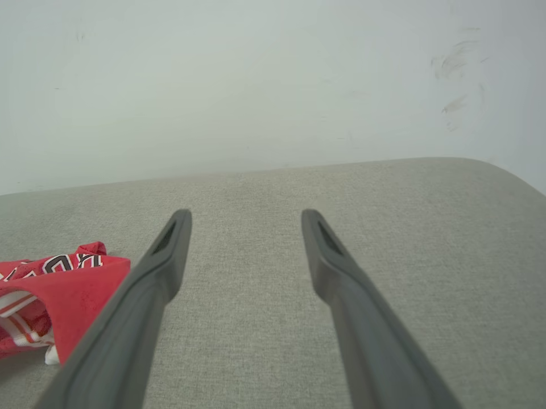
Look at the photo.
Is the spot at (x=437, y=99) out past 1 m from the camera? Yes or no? no
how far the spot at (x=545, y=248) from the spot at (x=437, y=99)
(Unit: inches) approximately 16 in
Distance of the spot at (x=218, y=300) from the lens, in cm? approximately 25 cm
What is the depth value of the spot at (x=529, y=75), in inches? approximately 23 in
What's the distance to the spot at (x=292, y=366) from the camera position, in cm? approximately 21 cm
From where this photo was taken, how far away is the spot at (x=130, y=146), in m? approximately 0.65 m
